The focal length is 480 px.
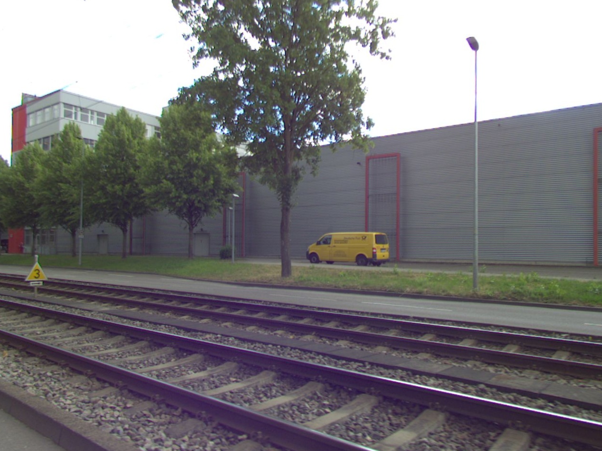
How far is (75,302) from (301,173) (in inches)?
497

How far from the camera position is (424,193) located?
33.1 metres

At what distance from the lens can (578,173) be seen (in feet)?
90.5

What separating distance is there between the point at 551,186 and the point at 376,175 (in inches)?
461

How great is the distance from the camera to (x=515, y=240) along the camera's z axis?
1157 inches

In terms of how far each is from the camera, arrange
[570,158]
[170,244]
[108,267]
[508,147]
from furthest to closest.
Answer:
[170,244] → [108,267] → [508,147] → [570,158]

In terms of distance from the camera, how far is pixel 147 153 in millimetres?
37344

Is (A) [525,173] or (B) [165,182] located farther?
(B) [165,182]

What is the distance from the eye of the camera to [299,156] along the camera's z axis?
23157 millimetres

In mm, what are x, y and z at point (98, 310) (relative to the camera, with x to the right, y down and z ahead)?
(-4510, 1843, 10497)

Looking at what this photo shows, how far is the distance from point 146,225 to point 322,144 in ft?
110

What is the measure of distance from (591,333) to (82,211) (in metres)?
40.9

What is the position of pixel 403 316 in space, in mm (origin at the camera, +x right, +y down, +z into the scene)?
(2382, 2052, 11051)

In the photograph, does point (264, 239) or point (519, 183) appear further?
point (264, 239)

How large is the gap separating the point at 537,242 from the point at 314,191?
16831 millimetres

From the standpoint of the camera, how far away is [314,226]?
3862 cm

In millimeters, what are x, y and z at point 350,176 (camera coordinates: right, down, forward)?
(3830, -3668, 36862)

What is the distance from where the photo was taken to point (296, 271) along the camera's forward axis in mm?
24704

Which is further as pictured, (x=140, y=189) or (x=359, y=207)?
(x=140, y=189)

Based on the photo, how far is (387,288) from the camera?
1762 centimetres

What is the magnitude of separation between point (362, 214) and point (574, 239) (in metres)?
13.9

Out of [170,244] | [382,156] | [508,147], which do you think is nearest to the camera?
[508,147]

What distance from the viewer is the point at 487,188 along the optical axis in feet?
100
